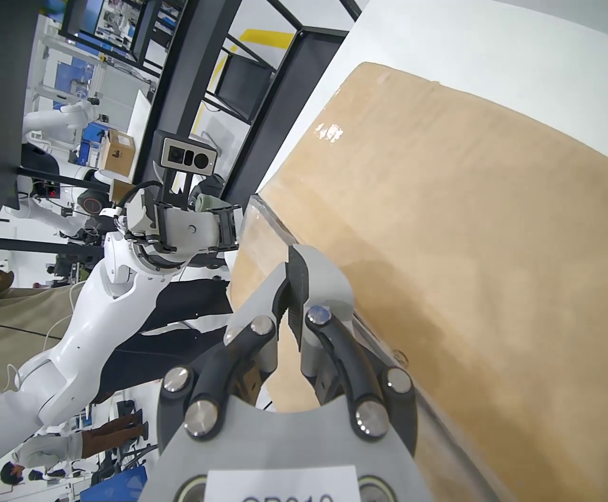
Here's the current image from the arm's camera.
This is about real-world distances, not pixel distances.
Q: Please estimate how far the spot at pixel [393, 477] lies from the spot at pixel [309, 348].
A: 1.5 inches or so.
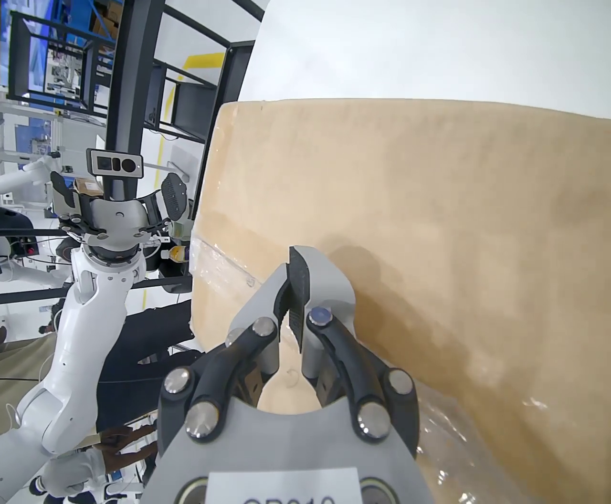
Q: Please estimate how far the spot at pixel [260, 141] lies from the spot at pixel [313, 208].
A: 2.9 inches or so.
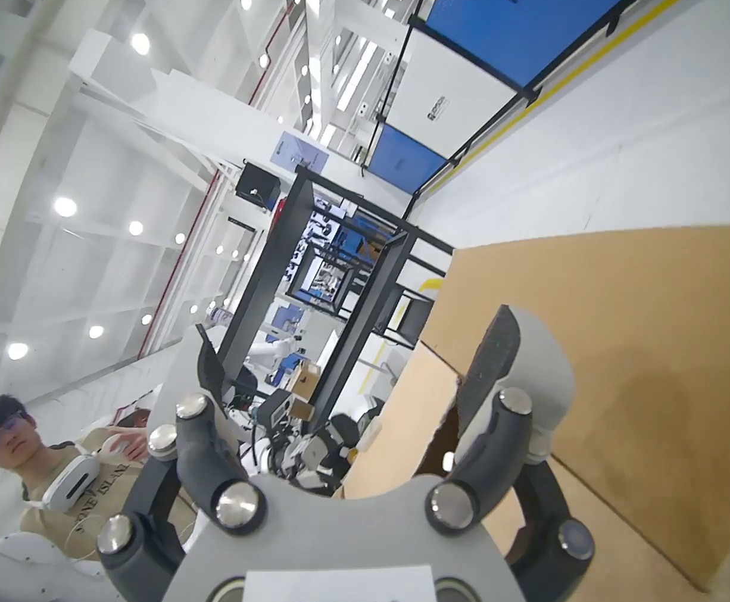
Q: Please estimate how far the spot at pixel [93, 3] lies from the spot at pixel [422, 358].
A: 157.0 inches or so.
